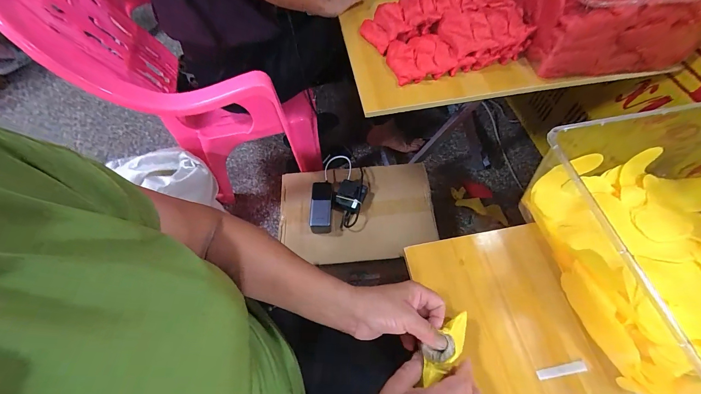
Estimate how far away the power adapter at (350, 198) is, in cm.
82.6
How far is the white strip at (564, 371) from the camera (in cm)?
35.4
